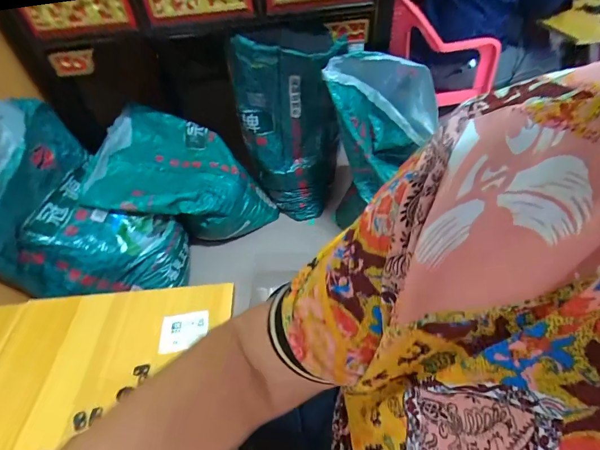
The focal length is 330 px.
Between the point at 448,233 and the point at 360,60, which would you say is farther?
the point at 360,60

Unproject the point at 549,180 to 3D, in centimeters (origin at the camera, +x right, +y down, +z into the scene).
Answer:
(10.9, -2.0, 14.5)

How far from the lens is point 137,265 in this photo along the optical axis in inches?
38.05

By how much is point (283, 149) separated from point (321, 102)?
25.5cm

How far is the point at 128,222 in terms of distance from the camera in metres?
0.937

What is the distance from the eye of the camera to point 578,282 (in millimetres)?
146

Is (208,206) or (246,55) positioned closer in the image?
(246,55)

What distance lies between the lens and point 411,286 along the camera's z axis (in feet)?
0.560

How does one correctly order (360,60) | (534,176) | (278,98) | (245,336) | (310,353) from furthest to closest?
(278,98) → (360,60) → (245,336) → (310,353) → (534,176)

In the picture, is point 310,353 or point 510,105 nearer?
point 510,105

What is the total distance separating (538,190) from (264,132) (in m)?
0.949

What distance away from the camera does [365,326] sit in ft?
0.672

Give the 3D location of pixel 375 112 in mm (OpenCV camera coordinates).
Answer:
(214, -317, 934)

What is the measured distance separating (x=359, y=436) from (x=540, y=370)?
18.0 centimetres

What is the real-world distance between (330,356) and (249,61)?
32.33 inches

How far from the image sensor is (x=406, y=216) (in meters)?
0.184

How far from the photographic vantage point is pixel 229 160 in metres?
1.095

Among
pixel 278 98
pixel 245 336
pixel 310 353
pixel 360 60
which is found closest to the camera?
pixel 310 353

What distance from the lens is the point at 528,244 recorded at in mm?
150

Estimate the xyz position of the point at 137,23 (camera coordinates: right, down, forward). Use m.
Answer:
(-0.403, -0.501, 0.824)

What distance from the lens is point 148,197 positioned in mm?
934

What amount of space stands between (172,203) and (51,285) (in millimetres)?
370

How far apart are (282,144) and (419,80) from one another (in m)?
0.454
